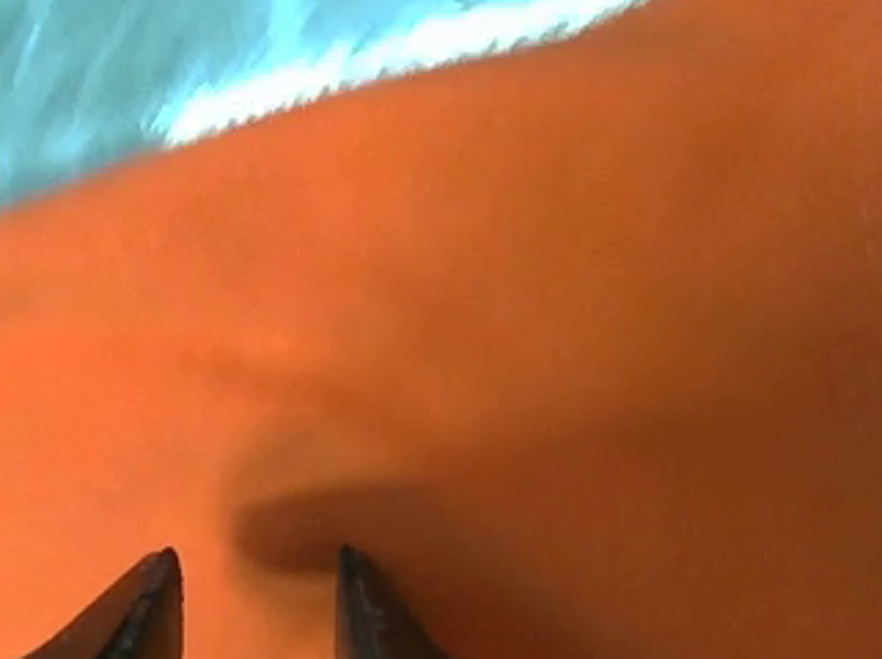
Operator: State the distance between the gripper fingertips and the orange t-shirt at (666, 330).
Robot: I'd put it at 6.4 cm.
